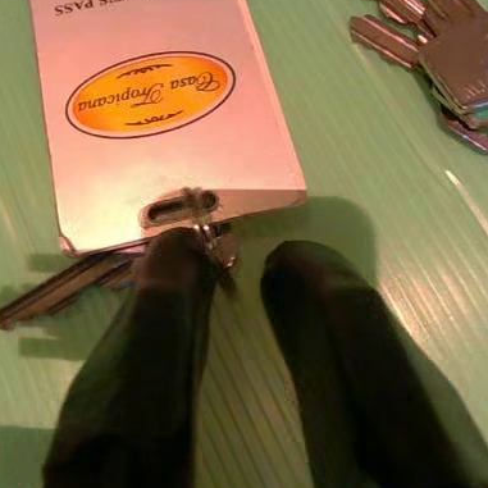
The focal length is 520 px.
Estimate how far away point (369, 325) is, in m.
0.07
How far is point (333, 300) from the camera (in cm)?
7.4
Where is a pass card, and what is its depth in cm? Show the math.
Location: (158, 87)
Opposite edges: (44, 111), (263, 56)
Span in the image = sqrt((263 - 44)^2 + (111 - 56)^2) = 226 px
True span: about 5.3 cm
Depth = focal length * true span / span in the image = 520 * 5.3 / 226 = 12.2 cm
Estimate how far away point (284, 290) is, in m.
0.10
